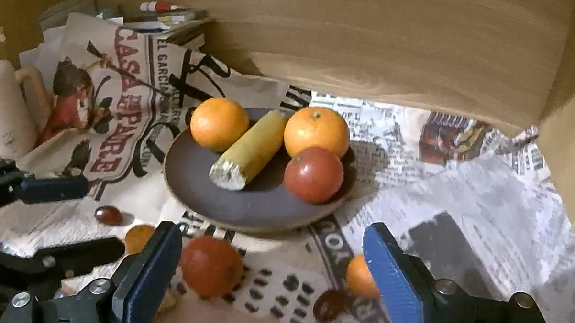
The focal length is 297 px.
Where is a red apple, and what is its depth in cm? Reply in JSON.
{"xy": [313, 174], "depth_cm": 24.1}
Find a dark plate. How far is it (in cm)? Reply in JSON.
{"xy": [232, 207], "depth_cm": 25.9}
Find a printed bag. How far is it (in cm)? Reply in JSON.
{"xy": [122, 105], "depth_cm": 36.7}
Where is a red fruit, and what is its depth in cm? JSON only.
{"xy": [210, 267], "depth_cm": 18.2}
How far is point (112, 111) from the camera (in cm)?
36.9
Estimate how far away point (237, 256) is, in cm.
19.8
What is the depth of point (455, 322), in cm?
5.6
